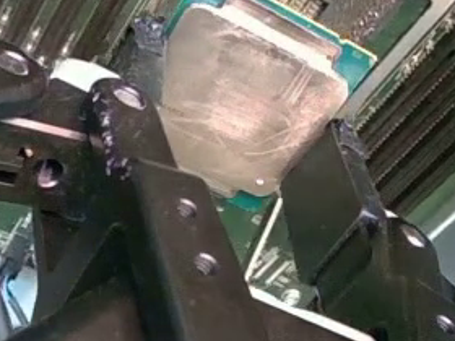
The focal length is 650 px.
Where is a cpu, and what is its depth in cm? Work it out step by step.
Position in the image: (254, 101)
Endpoints: (165, 50), (315, 134)
Size in pixels = √((315 - 165)² + (134 - 50)²) = 172 px
Actual size ≈ 4.0 cm
Distance = focal length · actual size / size in pixels = 650 · 4.0 / 172 = 15.1 cm
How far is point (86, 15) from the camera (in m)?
0.192
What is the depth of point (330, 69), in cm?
14.2
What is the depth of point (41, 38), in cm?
19.5
